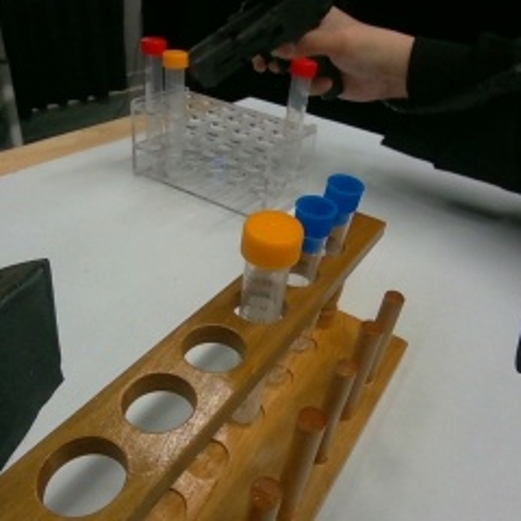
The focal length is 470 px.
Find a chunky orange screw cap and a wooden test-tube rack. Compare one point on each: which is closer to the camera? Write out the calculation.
Chunky orange screw cap: pixel (272, 231), depth ≈ 15.7 cm
Wooden test-tube rack: pixel (215, 480), depth ≈ 19.8 cm
Depths: 15.7 < 19.8
Closer: chunky orange screw cap
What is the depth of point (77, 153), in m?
0.503
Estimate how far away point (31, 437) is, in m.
0.224
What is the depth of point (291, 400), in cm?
23.7
